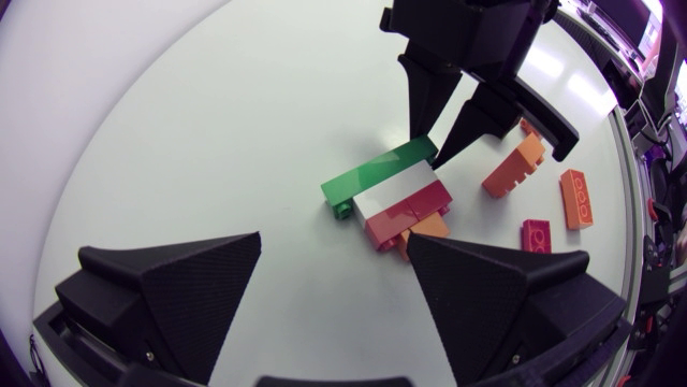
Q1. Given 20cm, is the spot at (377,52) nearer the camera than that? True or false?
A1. false

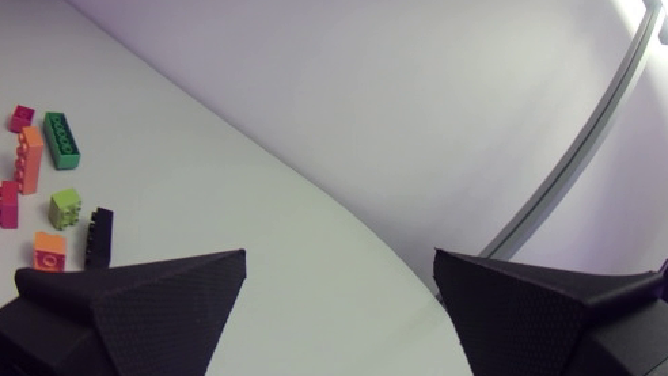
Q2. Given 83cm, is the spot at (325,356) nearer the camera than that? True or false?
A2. true

